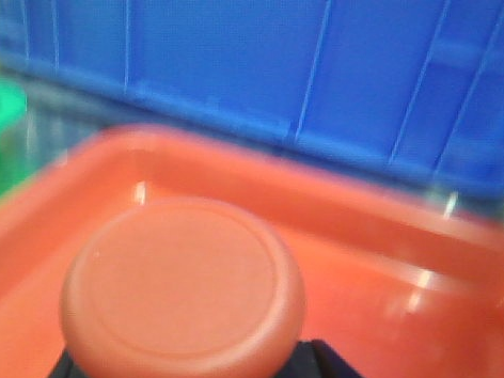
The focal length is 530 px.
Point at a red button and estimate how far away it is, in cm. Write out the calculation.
Position in the image: (185, 293)
Opposite edges: (62, 305), (303, 305)
Size in the image = 303 − 62 = 241 px
True size ≈ 3.6 cm
Depth = focal length × true size / size in the image = 530 × 3.6 / 241 = 7.9 cm
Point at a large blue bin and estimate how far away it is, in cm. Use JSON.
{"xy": [412, 90], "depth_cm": 31.7}
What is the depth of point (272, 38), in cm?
33.6
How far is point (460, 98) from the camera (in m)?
0.308
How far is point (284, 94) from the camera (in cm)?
35.1
